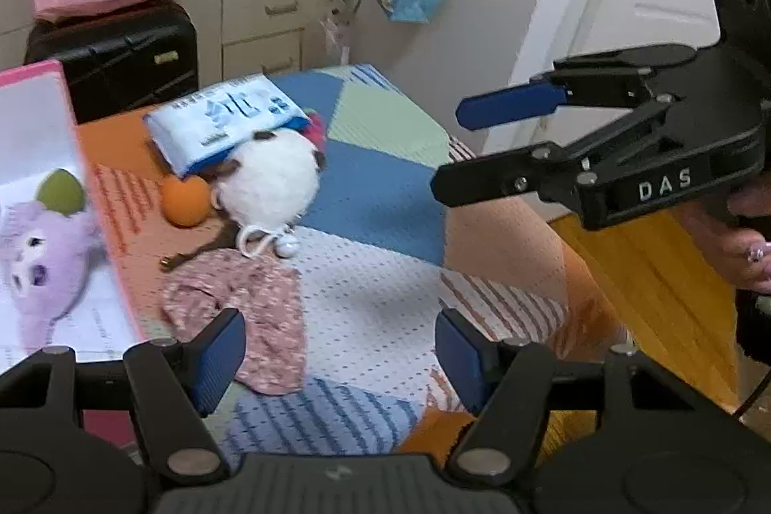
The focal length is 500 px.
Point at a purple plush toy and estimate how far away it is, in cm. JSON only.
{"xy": [44, 247], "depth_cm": 28.3}
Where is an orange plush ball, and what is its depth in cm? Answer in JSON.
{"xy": [183, 199], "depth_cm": 36.3}
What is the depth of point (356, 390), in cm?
30.7
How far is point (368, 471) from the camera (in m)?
0.057
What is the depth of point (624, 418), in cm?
6.4
